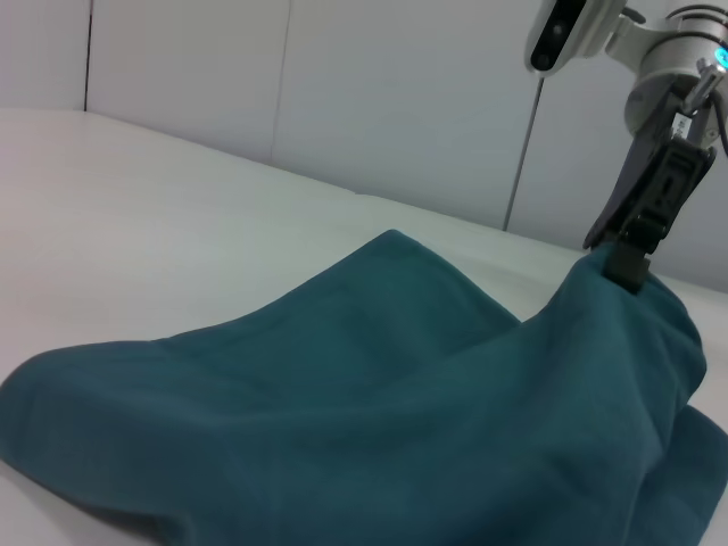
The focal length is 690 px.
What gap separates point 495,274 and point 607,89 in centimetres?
31.5

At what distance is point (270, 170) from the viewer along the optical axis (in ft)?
3.310

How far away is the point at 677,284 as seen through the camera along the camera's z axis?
74.8cm

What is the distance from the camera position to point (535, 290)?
24.39 inches

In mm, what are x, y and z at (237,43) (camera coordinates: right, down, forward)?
(-180, -355, 1055)

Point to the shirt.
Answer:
(375, 399)

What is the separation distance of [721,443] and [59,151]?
0.778 m

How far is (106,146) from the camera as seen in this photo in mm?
941

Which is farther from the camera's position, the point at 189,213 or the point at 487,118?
the point at 487,118

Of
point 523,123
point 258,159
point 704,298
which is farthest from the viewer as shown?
point 258,159

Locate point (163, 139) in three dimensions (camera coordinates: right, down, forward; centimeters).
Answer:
(-30.1, -21.6, 108.5)

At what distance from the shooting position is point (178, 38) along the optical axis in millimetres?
1104

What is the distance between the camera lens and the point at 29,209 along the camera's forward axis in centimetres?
59.1

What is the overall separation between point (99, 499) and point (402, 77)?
79.1 cm

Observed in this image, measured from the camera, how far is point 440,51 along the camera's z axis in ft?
2.961

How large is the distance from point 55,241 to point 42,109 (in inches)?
28.64

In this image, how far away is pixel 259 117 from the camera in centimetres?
106.0

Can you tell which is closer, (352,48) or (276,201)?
(276,201)
